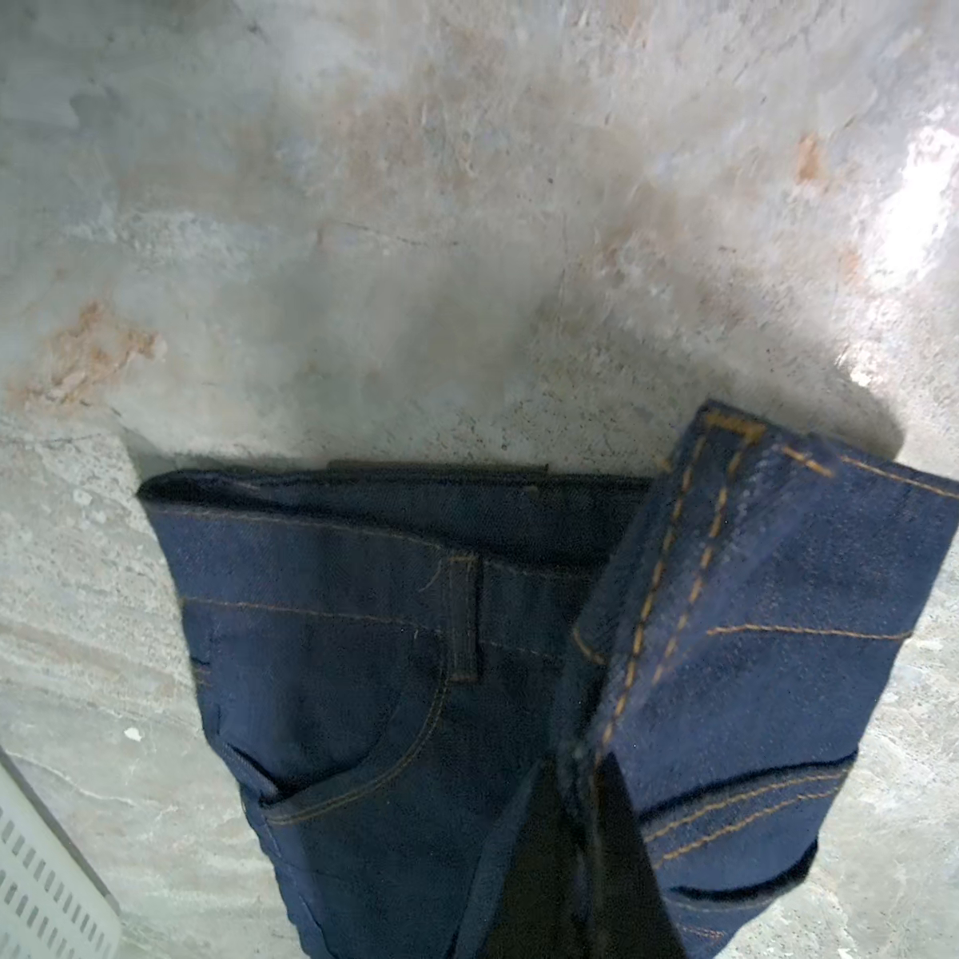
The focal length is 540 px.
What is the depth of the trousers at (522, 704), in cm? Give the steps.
True span ≈ 25.7 cm
Edges: (210, 744), (893, 657)
Apparent span = √((893 − 210)² + (744 − 657)²) = 689 px
Distance = focal length × true span ÷ apparent span = 540 × 25.7 ÷ 689 = 20.1 cm
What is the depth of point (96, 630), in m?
0.20
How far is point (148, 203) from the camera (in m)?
0.13
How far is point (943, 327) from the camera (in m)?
0.14
